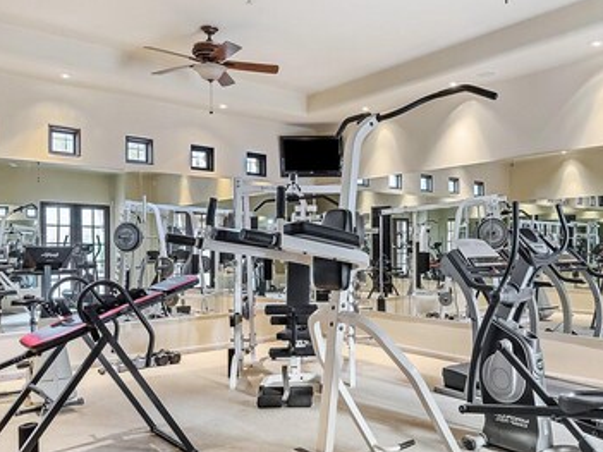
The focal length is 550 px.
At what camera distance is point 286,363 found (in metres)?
4.65

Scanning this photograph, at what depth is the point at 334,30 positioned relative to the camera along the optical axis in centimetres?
532

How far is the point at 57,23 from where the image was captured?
541cm

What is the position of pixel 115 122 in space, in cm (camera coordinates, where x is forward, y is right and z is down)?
(664, -207, -116)

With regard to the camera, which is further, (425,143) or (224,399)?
(425,143)

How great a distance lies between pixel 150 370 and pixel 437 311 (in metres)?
3.17

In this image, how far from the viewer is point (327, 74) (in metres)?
6.67

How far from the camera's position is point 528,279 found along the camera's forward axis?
11.0 feet

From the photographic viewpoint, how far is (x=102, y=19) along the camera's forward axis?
5.29 metres

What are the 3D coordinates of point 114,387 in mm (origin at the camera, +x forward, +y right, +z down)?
(5094, -1640, 1445)

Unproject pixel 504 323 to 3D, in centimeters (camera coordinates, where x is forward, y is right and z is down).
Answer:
(315, 121, 58)

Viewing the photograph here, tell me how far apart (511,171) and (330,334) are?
376cm

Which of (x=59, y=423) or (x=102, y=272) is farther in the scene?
(x=102, y=272)

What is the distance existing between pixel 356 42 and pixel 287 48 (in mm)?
734

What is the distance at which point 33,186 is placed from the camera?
20.2 feet

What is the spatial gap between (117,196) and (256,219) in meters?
1.76

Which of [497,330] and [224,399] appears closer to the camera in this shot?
[497,330]

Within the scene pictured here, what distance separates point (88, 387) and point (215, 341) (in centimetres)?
200

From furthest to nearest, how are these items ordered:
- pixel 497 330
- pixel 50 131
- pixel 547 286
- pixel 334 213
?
1. pixel 50 131
2. pixel 547 286
3. pixel 334 213
4. pixel 497 330

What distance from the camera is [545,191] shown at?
5.28 m

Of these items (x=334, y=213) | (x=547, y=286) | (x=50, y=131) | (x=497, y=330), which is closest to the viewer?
(x=497, y=330)

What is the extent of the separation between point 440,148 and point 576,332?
103 inches

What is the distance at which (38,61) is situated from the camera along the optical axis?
566 cm
